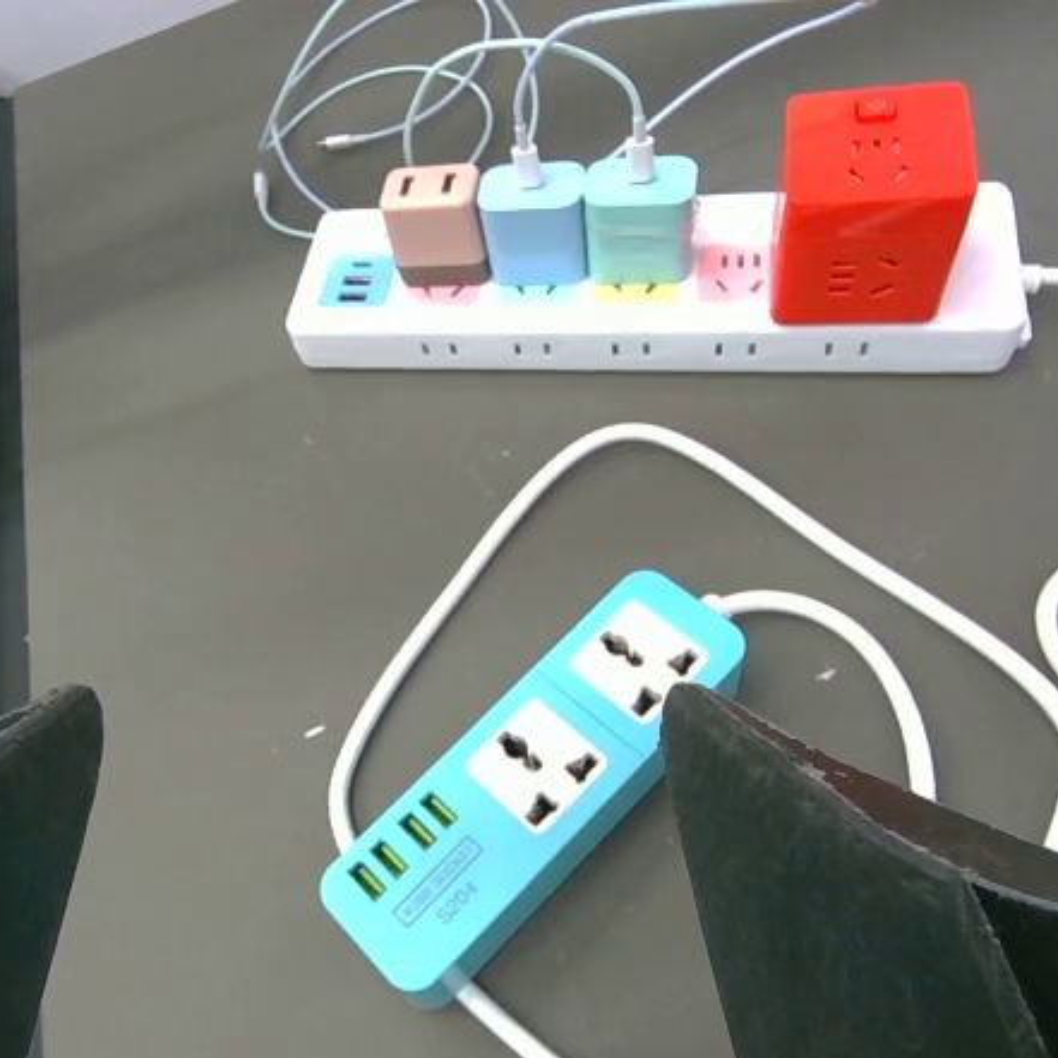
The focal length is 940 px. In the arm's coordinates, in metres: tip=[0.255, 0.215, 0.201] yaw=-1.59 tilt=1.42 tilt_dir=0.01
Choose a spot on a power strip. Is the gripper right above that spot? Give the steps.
Power strip: at (476, 845)
Where the gripper would land: (489, 917)
Gap right in the image ≈ -0.003 m
Gap up in the image ≈ 0.022 m
Image right, in the arm's axes = (cos(yaw), sin(yaw)) = (cos(-1.59), sin(-1.59)) = (-0.019, -1.000)
Image up, in the arm's axes = (-sin(yaw), cos(yaw)) = (1.000, -0.019)
Move = gap right × image right + gap up × image up = -0.003 × (-0.019, -1.000) + 0.022 × (1.000, -0.019) = (0.022, 0.003) m
Target = tip + move = (0.255, 0.215) + (0.022, 0.003) = (0.277, 0.218) m
Distance to move = √(0.022² + 0.003²) = 0.022 m
Lined up (within 0.02 m)? 0.022 ≥ 0.02, so no
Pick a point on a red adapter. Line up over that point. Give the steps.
Red adapter: at (879, 166)
Where the gripper would land: (489, 917)
Gap right in the image ≈ 0.153 m
Gap up in the image ≈ 0.227 m
Image right, in the arm's axes = (cos(yaw), sin(yaw)) = (cos(-1.59), sin(-1.59)) = (-0.019, -1.000)
Image up, in the arm's axes = (-sin(yaw), cos(yaw)) = (1.000, -0.019)
Move = gap right × image right + gap up × image up = 0.153 × (-0.019, -1.000) + 0.227 × (1.000, -0.019) = (0.224, -0.157) m
Target = tip + move = (0.255, 0.215) + (0.224, -0.157) = (0.479, 0.058) m
Distance to move = √(0.224² + (-0.157)²) = 0.274 m
Lined up already (within 0.02 m)? 0.274 ≥ 0.02, so no
